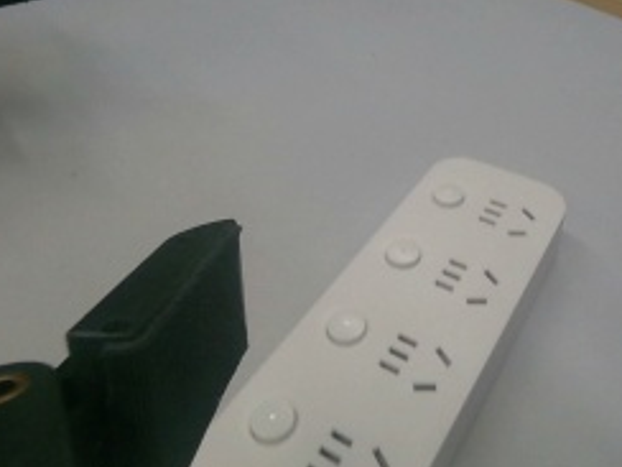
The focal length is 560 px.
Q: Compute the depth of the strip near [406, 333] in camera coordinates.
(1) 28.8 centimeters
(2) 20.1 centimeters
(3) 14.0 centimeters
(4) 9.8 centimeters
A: (2)
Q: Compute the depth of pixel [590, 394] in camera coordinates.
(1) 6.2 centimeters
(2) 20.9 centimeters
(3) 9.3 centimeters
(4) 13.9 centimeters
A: (2)
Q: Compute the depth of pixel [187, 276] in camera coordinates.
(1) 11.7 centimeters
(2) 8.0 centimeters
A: (2)
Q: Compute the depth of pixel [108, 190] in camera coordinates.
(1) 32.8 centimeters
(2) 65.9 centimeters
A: (1)
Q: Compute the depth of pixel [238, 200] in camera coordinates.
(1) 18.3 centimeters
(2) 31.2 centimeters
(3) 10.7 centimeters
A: (2)
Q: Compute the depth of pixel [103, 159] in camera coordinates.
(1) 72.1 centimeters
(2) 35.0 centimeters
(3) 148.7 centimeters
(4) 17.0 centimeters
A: (2)
